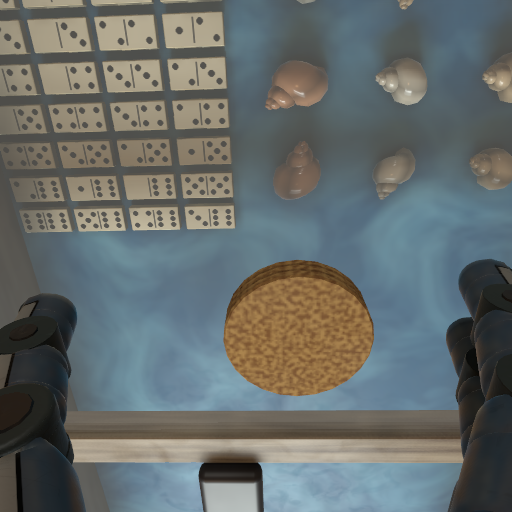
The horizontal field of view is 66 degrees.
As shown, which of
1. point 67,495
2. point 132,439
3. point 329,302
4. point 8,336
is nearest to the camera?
point 67,495

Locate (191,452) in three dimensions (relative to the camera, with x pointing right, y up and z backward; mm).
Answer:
(-52, -158, -313)

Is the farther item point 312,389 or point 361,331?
point 312,389

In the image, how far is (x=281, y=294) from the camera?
228 mm

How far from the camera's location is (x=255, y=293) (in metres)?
0.229

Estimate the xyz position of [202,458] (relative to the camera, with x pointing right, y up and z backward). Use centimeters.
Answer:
(-4.3, -16.4, -31.5)

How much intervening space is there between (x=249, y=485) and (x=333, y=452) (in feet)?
0.235

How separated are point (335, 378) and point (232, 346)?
7.1 cm

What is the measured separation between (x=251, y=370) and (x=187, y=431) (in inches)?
3.97

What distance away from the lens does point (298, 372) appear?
254 mm

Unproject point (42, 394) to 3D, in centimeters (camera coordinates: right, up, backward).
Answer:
(-4.2, -2.8, -7.7)

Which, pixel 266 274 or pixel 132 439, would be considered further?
pixel 132 439

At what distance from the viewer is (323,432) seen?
1.004 feet

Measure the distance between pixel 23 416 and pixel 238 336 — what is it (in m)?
0.175

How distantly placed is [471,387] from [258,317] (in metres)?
0.151

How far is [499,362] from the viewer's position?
0.070 metres

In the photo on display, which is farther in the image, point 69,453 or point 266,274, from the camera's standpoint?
point 266,274

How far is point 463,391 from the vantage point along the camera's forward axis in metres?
0.095

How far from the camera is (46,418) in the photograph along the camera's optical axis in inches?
2.87

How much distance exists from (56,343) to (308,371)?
7.24 inches

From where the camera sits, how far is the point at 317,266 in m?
0.236

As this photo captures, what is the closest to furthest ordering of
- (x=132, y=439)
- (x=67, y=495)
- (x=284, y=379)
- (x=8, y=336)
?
(x=67, y=495), (x=8, y=336), (x=284, y=379), (x=132, y=439)

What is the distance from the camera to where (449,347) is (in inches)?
4.51
